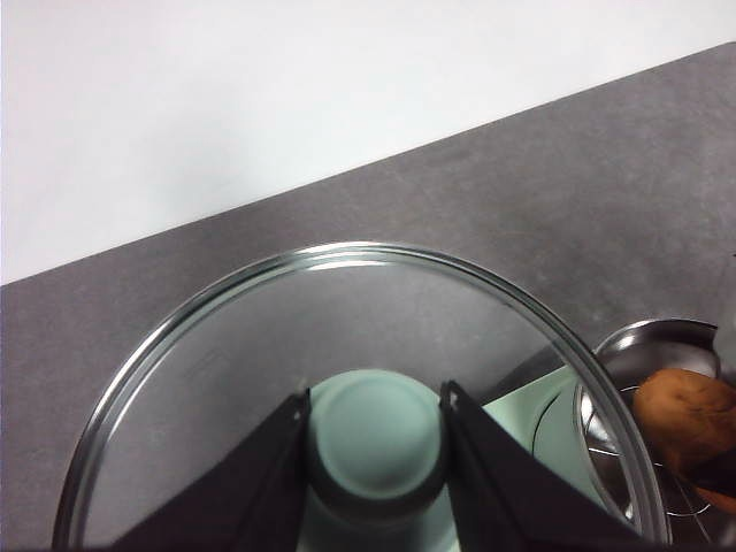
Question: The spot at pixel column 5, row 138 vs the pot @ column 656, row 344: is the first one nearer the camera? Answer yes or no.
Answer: no

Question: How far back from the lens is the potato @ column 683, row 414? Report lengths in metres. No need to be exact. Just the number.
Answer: 0.31

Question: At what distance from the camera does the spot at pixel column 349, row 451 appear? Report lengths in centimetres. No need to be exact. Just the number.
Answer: 10

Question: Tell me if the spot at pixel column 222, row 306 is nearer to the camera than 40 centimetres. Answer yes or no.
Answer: yes

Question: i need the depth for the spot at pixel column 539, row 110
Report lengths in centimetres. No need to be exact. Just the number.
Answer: 67

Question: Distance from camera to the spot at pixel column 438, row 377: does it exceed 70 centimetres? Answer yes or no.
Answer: no

